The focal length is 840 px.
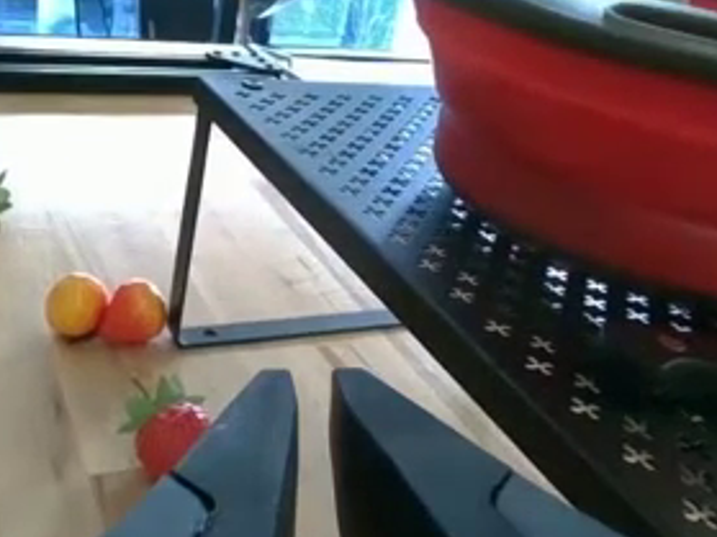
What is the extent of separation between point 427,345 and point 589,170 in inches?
2.31

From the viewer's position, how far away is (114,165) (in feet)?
1.955

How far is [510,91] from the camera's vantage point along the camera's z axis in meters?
0.212

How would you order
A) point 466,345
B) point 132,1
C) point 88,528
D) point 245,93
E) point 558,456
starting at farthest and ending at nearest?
point 132,1 → point 245,93 → point 88,528 → point 466,345 → point 558,456

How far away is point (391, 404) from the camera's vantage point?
94 millimetres

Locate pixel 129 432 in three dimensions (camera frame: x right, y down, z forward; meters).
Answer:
(-0.098, 0.070, 0.346)

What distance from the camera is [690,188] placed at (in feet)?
0.672

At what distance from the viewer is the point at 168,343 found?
1.350 feet

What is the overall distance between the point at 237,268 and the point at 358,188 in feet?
0.769

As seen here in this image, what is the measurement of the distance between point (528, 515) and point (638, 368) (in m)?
0.128

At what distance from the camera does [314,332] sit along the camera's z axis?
1.469 feet

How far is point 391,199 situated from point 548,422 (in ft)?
0.355

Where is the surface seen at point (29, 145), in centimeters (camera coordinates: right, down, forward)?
(-24.8, -9.3, 59.9)

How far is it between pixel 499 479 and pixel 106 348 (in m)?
0.348

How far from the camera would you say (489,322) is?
0.212 m

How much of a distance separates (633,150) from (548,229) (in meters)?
0.043

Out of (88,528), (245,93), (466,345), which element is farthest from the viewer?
(245,93)

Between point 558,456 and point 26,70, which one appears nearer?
point 558,456

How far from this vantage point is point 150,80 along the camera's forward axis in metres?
0.751

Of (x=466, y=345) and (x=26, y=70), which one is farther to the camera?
(x=26, y=70)

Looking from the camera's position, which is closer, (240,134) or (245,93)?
(240,134)

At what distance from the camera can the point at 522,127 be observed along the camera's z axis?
8.62 inches

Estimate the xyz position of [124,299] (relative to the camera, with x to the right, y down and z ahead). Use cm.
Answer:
(-11.4, 1.5, 39.4)
